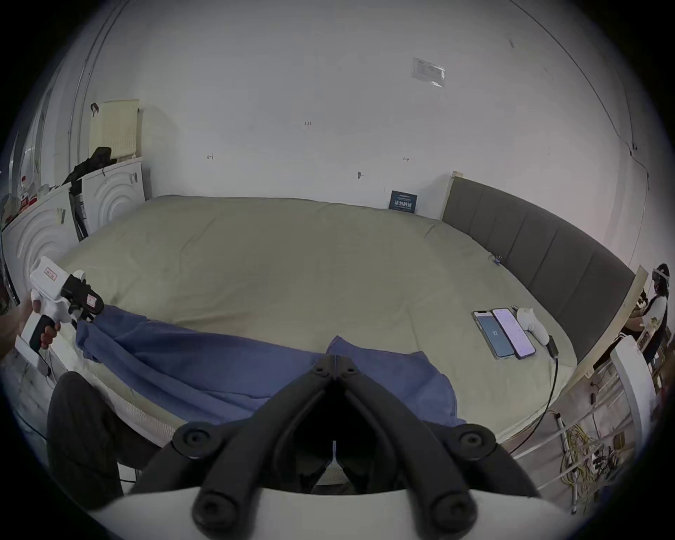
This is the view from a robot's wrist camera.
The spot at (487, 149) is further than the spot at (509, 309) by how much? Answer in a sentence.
I'd say 21.1 inches.
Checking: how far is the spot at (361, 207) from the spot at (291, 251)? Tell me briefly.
About 26.6 inches apart.
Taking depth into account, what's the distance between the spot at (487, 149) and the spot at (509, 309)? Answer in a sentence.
It's about 48.0 inches.
